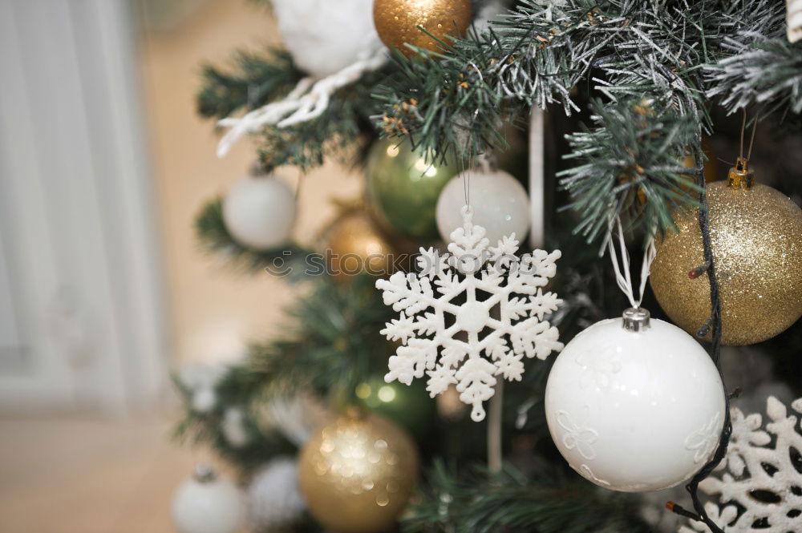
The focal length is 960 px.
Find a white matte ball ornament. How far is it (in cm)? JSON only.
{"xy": [635, 403], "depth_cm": 40.8}
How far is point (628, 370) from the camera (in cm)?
41.1
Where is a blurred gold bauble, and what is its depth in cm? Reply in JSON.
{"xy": [358, 247], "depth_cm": 64.0}
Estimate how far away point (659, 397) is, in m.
0.409
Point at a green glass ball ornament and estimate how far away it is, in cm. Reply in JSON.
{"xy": [406, 187], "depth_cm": 55.8}
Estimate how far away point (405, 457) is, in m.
0.633
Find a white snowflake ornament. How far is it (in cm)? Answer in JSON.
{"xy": [472, 320], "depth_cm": 44.7}
